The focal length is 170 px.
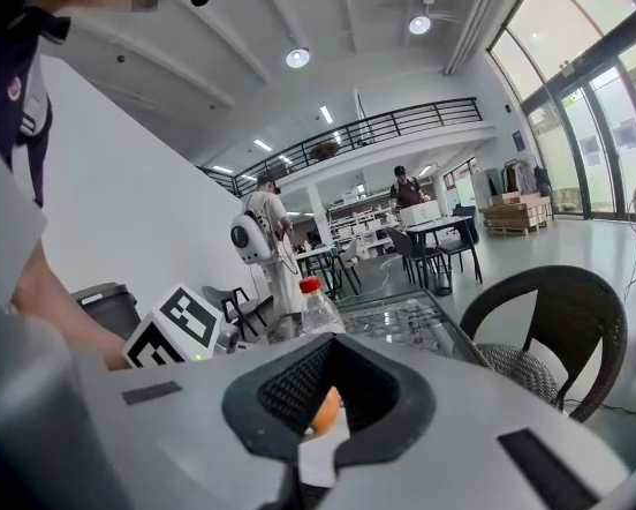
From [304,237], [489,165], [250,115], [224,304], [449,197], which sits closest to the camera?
[224,304]

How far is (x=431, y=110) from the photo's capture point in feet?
9.583

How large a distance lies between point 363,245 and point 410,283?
88.42 inches

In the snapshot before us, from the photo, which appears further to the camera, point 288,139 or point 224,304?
point 288,139

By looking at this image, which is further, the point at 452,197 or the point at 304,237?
the point at 304,237

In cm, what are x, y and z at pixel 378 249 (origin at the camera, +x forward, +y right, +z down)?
(431.2, 155.8, -12.6)

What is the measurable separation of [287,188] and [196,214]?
2.824 m

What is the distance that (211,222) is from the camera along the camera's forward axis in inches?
86.71

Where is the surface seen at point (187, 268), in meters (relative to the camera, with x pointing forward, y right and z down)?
(1.667, -1.405, 0.152)

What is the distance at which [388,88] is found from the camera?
10.970ft

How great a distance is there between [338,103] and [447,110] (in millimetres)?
3390

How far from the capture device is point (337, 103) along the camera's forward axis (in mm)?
4538

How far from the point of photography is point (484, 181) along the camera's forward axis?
3.133m

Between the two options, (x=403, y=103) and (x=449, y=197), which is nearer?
(x=403, y=103)

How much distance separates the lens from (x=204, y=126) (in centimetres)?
442.1

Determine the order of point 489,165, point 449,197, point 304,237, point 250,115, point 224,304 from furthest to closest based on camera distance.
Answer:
point 304,237
point 449,197
point 250,115
point 489,165
point 224,304

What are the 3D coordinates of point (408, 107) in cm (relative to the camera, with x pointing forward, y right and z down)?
(302.8, 209.2, -353.3)

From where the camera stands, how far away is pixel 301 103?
12.902ft

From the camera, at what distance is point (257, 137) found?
5.422 m

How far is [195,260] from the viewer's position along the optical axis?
1800 mm

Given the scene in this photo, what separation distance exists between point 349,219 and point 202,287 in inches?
138.66

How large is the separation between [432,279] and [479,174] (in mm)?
4031

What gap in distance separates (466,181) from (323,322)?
6832mm
